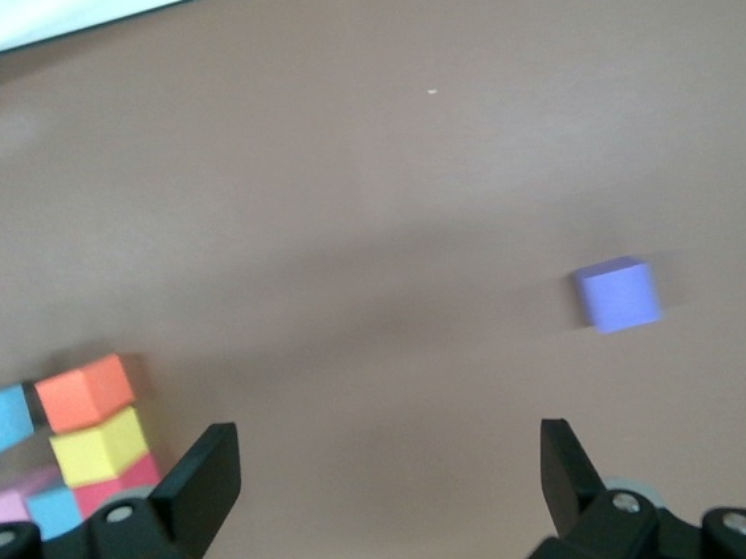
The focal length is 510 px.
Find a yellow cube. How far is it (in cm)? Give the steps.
Position in the image: (96, 453)
Endpoints: (92, 426), (112, 478)
Apparent span = √((112 - 92)² + (478 - 426)²) = 56 px
True span ≈ 6.4 cm
Distance from the camera = focal length · true span / apparent span = 510 · 6.4 / 56 = 58.3 cm
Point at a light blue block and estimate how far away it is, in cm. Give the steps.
Position in the image: (616, 288)
Endpoints: (583, 304), (654, 284)
Apparent span = √((654 - 583)² + (304 - 284)²) = 74 px
True span ≈ 7.3 cm
Distance from the camera = focal length · true span / apparent span = 510 · 7.3 / 74 = 50.3 cm
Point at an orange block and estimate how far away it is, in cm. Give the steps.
Position in the image: (84, 396)
Endpoints: (77, 370), (97, 424)
Apparent span = √((97 - 77)² + (424 - 370)²) = 58 px
True span ≈ 6.6 cm
Distance from the camera = focal length · true span / apparent span = 510 · 6.6 / 58 = 58.0 cm
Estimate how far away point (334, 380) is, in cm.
60.9
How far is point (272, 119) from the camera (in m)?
0.58
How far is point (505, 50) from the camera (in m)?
0.55
